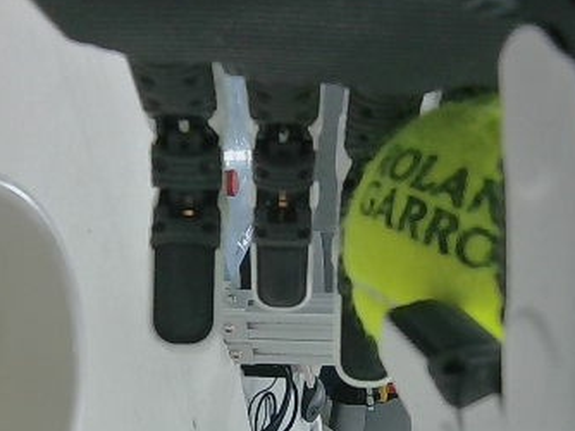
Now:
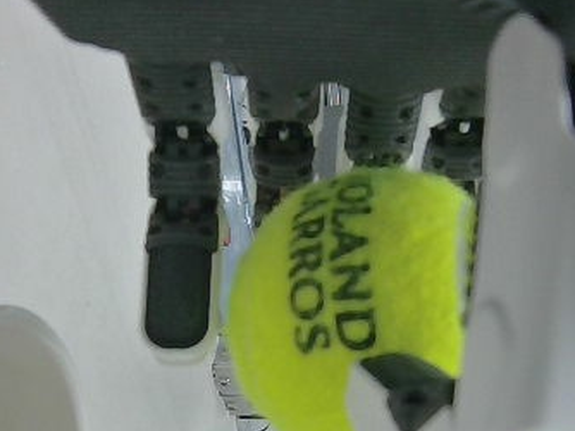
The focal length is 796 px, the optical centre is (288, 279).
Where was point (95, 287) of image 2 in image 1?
[97, 214]
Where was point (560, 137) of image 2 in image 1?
moved
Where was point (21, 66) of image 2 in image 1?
out of view
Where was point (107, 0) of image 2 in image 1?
on the gripper
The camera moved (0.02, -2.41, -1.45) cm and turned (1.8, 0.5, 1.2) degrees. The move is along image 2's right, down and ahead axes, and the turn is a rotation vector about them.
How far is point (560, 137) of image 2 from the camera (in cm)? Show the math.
Same point in image 1: it moved, so can't triangulate
Depth by eye: about 7.5 cm
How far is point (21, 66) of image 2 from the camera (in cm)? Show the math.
Same point in image 1: out of view, so can't triangulate
Depth by eye: about 38.1 cm
